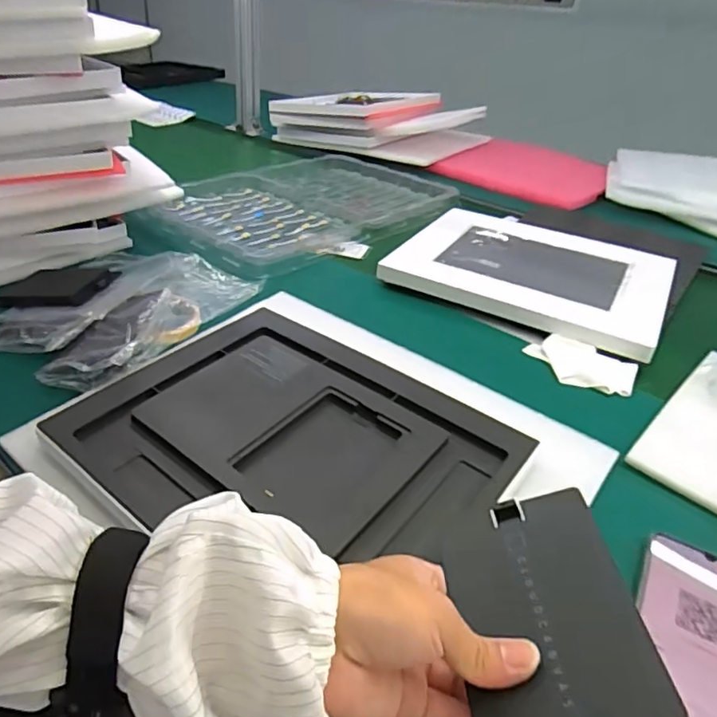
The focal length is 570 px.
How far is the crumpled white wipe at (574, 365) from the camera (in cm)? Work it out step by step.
Endpoints: (525, 347), (634, 384)
Physical span ≈ 11.4 cm
Apparent span = √((634 − 525)² + (384 − 347)²) = 115 px
Depth = focal length × physical span / apparent span = 570 × 11.4 / 115 = 56.5 cm
